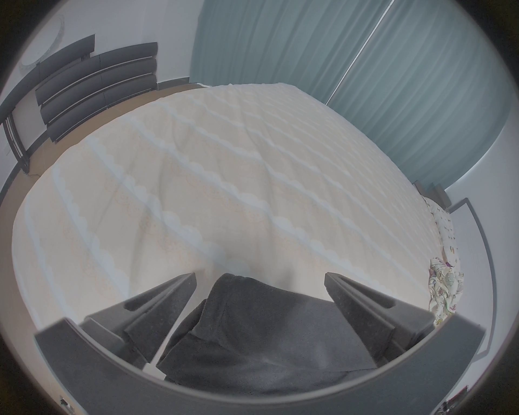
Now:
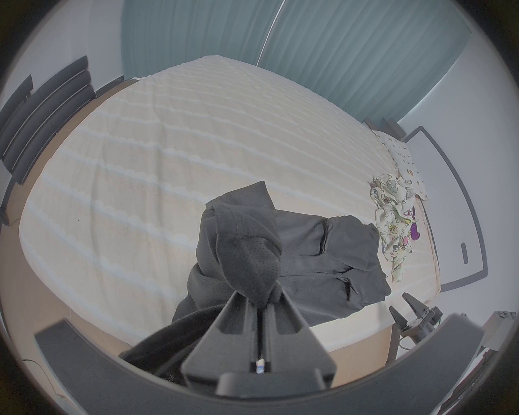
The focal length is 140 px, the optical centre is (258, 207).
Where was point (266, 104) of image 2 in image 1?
[359, 165]
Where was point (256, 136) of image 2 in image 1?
[365, 215]
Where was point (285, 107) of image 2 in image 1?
[372, 170]
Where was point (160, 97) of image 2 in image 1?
[251, 118]
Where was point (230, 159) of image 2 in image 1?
[351, 252]
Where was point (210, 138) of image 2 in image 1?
[328, 212]
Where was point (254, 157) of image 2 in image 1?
[369, 249]
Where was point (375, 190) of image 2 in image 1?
[434, 280]
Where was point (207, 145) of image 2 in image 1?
[327, 224]
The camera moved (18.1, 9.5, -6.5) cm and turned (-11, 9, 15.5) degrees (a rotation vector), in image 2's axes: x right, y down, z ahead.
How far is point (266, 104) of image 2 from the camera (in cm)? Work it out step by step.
Match in image 1: (359, 165)
Lens distortion: too large to triangulate
Estimated depth ≈ 45.1 cm
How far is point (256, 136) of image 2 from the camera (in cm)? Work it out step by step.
Match in image 1: (365, 215)
Lens distortion: too large to triangulate
Estimated depth ≈ 34.3 cm
